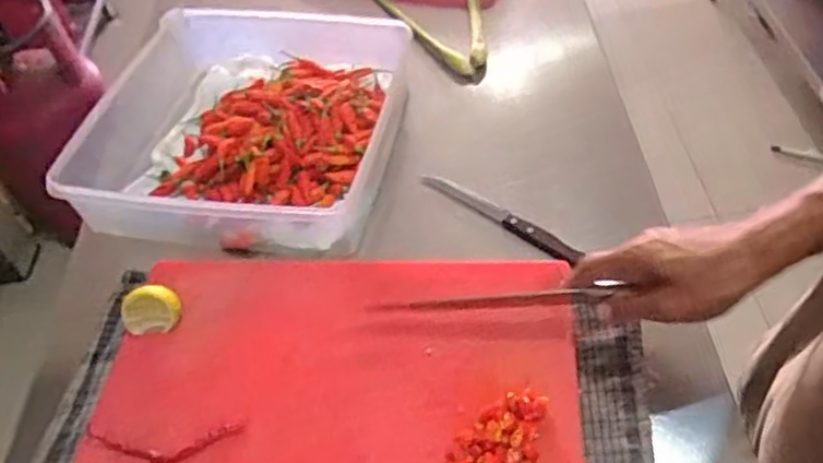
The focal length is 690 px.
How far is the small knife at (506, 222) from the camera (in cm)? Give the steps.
Edge pixels: (429, 176), (578, 261)
Real span across the line of sight ≈ 17.6 cm
Apparent span = sqrt((578 - 429)^2 + (261 - 176)^2) = 172 px
Depth = focal length * real span / apparent span = 690 * 17.6 / 172 = 70.6 cm
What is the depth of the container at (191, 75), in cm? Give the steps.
Edge pixels: (68, 140), (396, 140)
Real span across the line of sight ≈ 35.7 cm
Apparent span = 396 - 68 = 328 px
Depth = focal length * real span / apparent span = 690 * 35.7 / 328 = 75.1 cm
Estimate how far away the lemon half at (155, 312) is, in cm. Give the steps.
Edge pixels: (120, 309), (182, 309)
Real span across the line of sight ≈ 5.4 cm
Apparent span = 182 - 120 = 62 px
Depth = focal length * real span / apparent span = 690 * 5.4 / 62 = 60.1 cm
